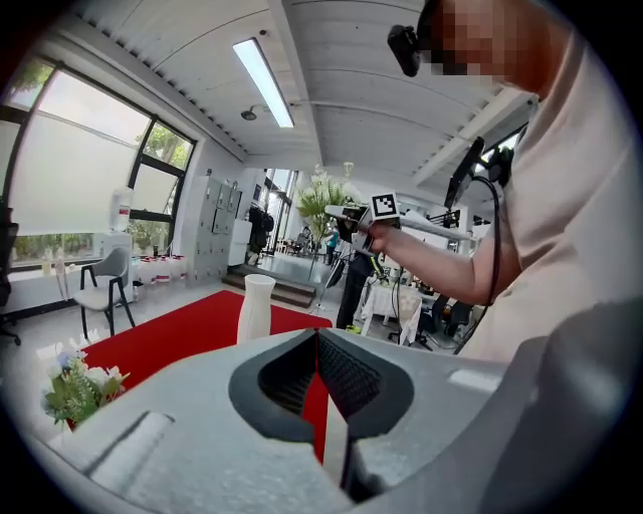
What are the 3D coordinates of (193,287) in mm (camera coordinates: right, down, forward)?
(-2130, 568, 2147)

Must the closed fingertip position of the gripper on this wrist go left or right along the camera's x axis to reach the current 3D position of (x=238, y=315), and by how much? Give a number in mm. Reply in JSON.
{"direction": "left", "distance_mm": 343}

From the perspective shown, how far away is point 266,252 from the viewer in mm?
4735

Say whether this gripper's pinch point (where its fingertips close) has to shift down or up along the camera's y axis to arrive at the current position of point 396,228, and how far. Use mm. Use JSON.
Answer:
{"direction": "up", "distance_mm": 118}

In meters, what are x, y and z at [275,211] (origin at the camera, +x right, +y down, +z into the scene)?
(-1.323, -1.364, 4.584)

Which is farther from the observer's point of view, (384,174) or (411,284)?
(411,284)

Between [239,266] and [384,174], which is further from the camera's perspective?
[239,266]

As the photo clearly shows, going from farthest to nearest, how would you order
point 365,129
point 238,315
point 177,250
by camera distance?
1. point 177,250
2. point 365,129
3. point 238,315

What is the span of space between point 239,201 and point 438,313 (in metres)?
3.983

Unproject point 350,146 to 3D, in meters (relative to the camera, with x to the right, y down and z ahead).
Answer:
(0.565, -1.908, 2.303)

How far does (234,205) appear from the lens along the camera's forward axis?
9.061 ft

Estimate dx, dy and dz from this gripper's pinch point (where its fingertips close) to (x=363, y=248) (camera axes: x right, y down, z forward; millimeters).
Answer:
(106, -69, 262)

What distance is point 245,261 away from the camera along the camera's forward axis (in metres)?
3.557

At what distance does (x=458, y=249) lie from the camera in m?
2.716

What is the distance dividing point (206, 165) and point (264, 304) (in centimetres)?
323.3

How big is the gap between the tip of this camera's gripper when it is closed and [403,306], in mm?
1882

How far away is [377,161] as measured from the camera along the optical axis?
2.565 meters

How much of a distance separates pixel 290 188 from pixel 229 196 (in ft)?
8.438

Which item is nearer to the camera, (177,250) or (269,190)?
(177,250)

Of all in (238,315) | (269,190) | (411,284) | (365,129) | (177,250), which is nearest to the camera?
(238,315)

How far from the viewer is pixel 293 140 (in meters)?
2.392

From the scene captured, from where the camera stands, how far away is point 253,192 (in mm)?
3914

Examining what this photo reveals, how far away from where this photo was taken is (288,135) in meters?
2.254

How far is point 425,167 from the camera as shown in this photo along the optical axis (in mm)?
2181

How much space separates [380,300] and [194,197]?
316.4cm

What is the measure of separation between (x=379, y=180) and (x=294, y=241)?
316.4cm

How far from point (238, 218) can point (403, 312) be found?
383.7cm
